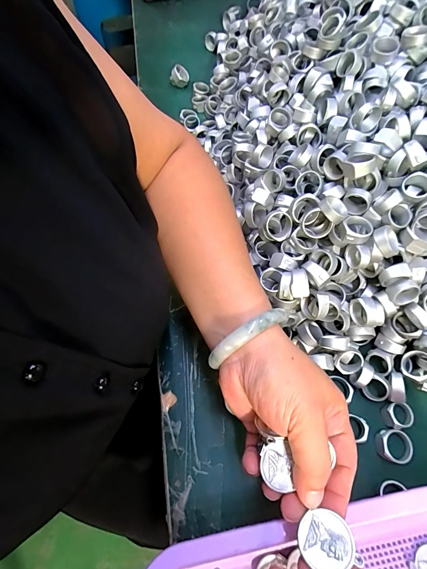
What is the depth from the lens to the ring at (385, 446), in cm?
27.5
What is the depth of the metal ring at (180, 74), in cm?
48.5
